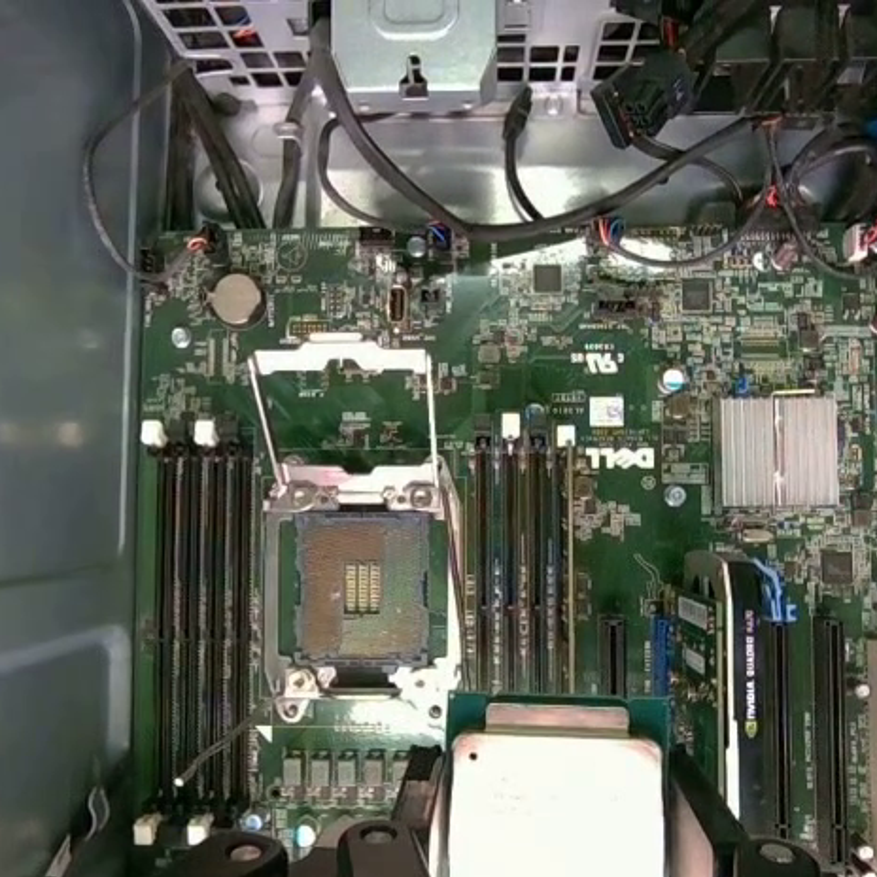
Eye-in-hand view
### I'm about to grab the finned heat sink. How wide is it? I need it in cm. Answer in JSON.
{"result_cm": 4.5}

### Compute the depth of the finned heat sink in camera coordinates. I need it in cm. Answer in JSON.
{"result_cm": 28.0}

